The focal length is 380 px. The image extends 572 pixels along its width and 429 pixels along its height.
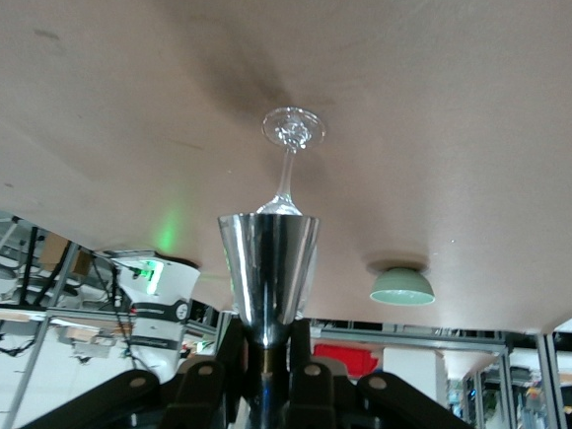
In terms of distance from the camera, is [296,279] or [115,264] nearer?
[296,279]

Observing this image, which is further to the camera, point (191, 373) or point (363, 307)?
point (363, 307)

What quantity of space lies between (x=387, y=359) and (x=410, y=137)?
193.3 centimetres

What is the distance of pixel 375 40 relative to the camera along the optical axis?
0.294 m

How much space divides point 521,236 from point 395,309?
0.648 meters

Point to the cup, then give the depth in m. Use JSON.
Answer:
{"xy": [269, 267], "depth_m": 0.134}

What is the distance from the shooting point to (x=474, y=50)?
29.0 cm

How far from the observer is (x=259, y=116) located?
39.7cm

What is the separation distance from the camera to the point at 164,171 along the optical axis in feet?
1.739

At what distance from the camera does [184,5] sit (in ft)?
0.935

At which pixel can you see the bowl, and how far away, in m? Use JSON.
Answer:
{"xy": [402, 285], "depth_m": 0.765}

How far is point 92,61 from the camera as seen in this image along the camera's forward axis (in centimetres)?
35.2

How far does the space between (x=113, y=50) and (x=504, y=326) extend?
136.6 cm

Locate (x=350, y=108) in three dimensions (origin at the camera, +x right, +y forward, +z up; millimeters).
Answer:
(63, 369, 102)

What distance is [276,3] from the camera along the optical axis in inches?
10.81

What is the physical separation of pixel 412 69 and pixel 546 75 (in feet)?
0.350

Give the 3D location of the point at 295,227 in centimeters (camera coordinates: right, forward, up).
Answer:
(0.3, 13.5, -0.5)

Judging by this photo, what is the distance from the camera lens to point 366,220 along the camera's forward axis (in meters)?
0.601

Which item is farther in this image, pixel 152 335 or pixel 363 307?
pixel 363 307

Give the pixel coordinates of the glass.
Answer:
[285,181]
